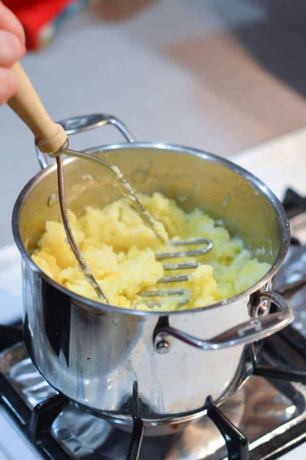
<question>will need to grip the stainless steel pot, how wide is it</question>
<answer>about 8.4 inches</answer>
<question>How wide is the metal prong of masher at pixel 70,234 from the gripper's point of view?</question>
<answer>about 0.2 inches</answer>
<question>Need to know how long the pot side handle at pixel 236,332 is before moving on.</question>
<answer>about 4.0 inches</answer>
